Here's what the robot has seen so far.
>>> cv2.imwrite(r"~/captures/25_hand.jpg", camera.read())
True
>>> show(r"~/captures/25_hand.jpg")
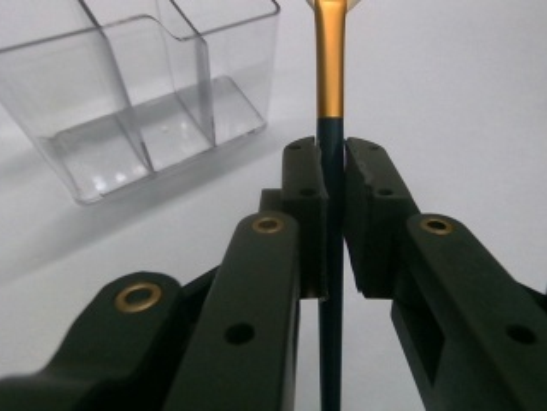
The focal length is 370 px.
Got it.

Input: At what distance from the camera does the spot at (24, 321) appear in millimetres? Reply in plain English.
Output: Looks like 187 mm.
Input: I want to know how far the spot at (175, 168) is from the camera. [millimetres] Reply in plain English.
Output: Somewhere near 236 mm.
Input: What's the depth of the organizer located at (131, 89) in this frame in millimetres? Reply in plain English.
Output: It's 172 mm away.
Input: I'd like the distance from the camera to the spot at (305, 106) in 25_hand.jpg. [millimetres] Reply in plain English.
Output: 272 mm.
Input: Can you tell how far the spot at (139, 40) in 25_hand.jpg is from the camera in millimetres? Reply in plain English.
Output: Its depth is about 155 mm.
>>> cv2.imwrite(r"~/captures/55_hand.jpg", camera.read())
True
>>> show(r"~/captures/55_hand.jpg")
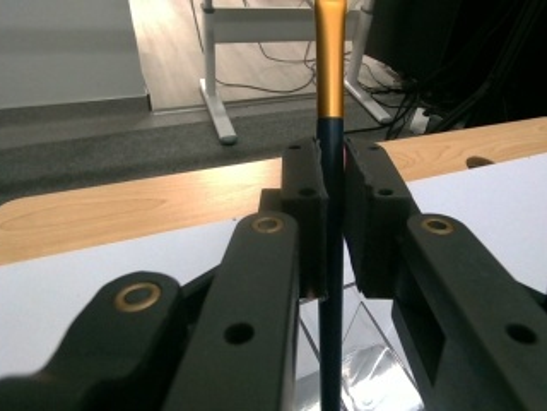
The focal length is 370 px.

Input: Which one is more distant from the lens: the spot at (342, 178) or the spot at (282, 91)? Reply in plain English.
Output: The spot at (282, 91) lies farther out.
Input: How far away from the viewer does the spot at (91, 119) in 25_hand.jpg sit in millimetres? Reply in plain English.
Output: Approximately 173 mm.
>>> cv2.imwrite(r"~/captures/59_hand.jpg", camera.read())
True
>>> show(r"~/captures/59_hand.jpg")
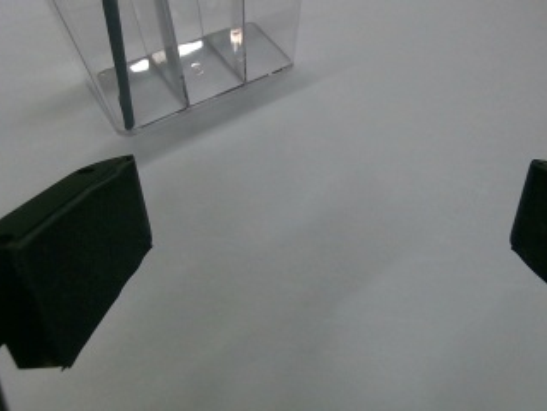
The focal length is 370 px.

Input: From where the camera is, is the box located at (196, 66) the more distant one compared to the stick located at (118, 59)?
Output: Yes.
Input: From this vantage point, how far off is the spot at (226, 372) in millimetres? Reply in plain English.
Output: I'd estimate 162 mm.
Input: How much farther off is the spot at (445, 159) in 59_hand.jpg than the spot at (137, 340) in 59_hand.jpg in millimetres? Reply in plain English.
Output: by 57 mm
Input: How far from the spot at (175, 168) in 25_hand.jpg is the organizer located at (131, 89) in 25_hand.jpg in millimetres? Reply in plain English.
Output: They're about 71 mm apart.
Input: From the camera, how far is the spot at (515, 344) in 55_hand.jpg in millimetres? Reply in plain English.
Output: Roughly 48 mm from the viewpoint.
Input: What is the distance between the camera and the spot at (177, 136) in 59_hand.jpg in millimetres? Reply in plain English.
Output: Roughly 227 mm from the viewpoint.
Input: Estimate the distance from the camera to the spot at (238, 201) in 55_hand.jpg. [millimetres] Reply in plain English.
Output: Around 398 mm.
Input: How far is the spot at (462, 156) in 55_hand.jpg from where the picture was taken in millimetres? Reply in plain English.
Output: Somewhere near 484 mm.
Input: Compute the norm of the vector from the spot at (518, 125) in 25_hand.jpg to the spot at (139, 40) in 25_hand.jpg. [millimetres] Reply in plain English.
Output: Roughly 281 mm.
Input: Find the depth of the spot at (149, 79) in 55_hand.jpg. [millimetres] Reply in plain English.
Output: 1872 mm, roughly.
